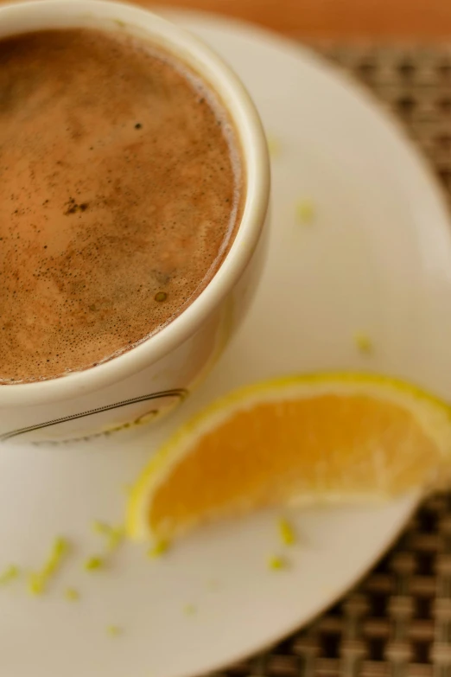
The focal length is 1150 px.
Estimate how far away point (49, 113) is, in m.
0.196
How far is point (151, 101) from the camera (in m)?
0.198
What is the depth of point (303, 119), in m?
0.232
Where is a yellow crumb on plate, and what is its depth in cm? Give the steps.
Location: (48, 566)
Endpoints: (32, 593), (66, 539)
Span in pixels = √((66 − 32)² + (593 − 539)²) = 64 px
Actual span ≈ 1.1 cm
Distance from the camera = focal length × actual span / span in pixels = 1150 × 1.1 / 64 = 19.8 cm
